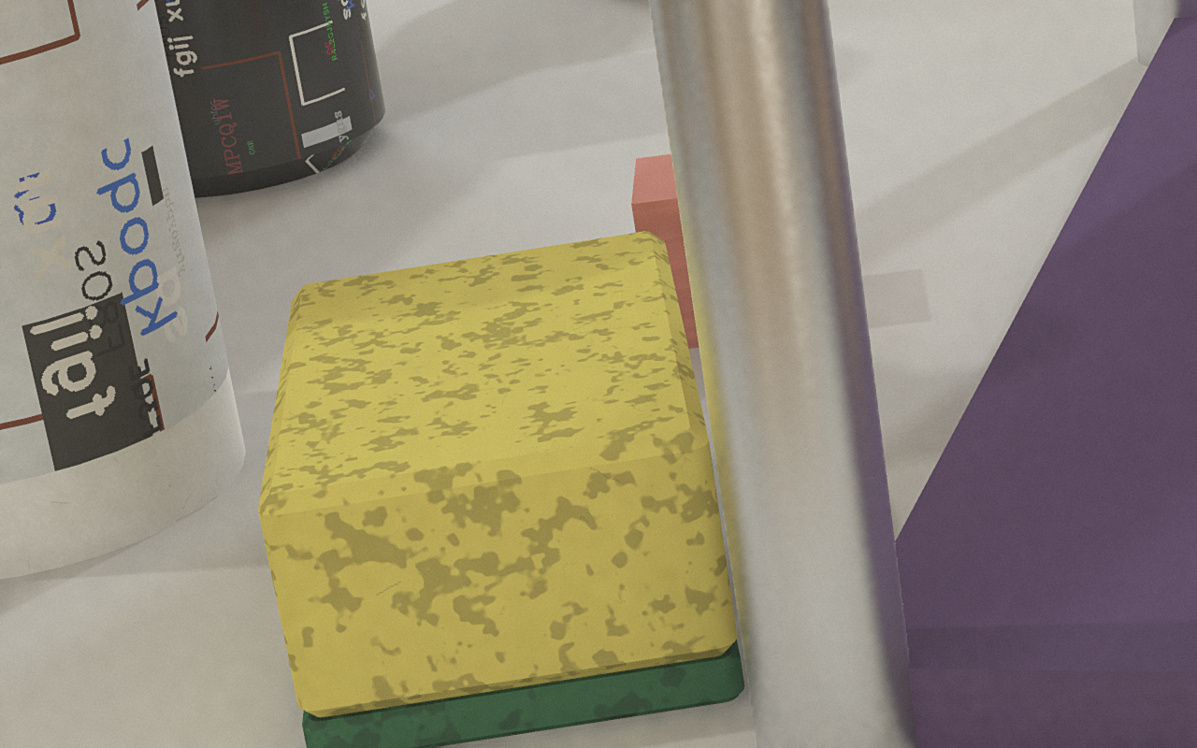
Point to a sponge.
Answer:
(496, 500)

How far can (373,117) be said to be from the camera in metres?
0.63

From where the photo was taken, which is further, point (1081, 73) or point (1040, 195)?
point (1081, 73)

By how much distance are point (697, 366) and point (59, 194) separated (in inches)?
4.40

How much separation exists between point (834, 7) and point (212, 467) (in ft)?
0.93

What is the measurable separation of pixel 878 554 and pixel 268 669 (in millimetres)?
99

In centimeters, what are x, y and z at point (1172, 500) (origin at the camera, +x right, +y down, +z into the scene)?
(7.4, 1.6, 38.3)

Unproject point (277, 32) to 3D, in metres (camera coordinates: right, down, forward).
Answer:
(-0.066, -0.070, 0.610)

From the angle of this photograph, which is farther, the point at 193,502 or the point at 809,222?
the point at 193,502

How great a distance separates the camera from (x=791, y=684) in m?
0.34

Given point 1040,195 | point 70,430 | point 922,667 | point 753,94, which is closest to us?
point 753,94

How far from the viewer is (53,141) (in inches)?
16.88

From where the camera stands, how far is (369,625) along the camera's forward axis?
36.4 cm

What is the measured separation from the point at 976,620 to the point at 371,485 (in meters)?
0.07

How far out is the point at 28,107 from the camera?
425 mm

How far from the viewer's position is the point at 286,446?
375mm

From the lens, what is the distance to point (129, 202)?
0.44m

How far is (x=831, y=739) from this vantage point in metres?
0.34
